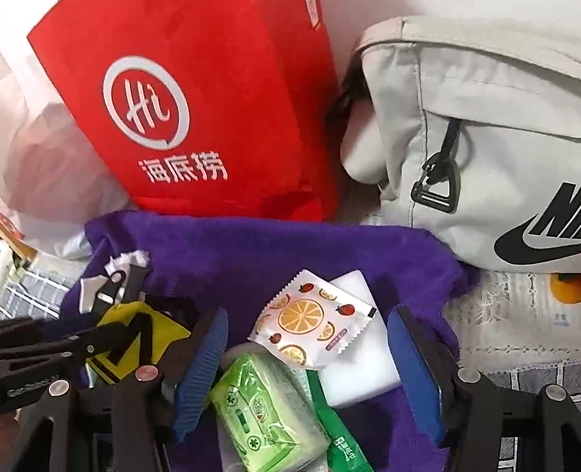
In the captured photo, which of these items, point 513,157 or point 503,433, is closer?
point 503,433

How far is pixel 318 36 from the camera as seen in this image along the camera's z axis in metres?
0.212

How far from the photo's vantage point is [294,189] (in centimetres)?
24.1

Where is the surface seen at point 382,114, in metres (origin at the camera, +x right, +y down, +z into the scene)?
(0.060, -0.079, 0.190)

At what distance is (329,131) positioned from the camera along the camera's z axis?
249mm

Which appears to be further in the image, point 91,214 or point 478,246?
point 91,214

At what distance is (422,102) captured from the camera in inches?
6.70

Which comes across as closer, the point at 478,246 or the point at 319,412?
the point at 319,412

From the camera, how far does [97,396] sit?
0.067m

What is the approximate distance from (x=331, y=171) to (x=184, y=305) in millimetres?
162

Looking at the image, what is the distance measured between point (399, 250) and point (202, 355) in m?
0.160

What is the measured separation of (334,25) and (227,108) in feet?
0.445

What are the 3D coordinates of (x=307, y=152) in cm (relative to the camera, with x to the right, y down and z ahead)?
(1.2, -6.0, 22.0)

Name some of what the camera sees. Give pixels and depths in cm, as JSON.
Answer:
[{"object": "green tissue pack", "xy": [266, 426], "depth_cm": 15.0}, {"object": "orange-print sachet", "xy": [307, 323], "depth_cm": 18.4}, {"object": "grey Nike bag", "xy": [533, 148], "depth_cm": 13.9}]

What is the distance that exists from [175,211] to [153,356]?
0.501 ft

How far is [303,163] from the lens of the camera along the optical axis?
0.730 ft

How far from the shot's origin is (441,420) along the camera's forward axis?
6.1 centimetres

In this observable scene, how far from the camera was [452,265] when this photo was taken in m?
0.186
